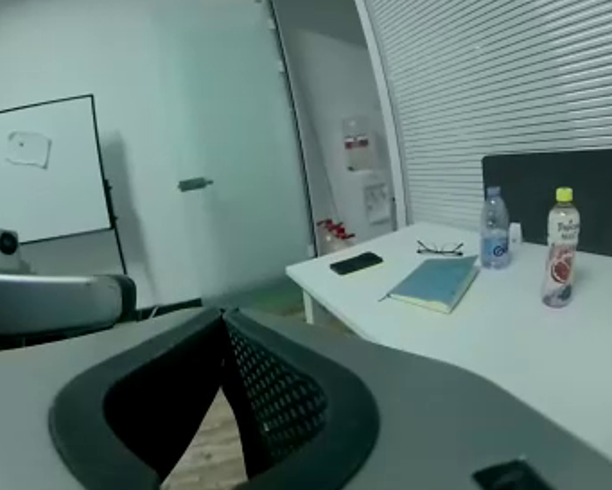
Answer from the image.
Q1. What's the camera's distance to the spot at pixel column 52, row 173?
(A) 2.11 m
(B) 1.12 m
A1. B

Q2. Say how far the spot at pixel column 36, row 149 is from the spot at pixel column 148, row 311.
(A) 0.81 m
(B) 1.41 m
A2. B

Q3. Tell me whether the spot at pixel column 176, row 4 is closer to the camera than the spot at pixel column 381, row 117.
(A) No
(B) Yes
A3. B

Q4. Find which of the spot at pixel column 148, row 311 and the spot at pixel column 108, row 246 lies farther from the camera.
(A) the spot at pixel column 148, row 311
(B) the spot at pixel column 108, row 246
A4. A

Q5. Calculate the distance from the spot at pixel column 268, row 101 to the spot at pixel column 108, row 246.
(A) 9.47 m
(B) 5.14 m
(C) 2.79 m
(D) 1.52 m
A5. D

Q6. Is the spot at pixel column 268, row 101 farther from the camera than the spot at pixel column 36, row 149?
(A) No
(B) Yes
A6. B

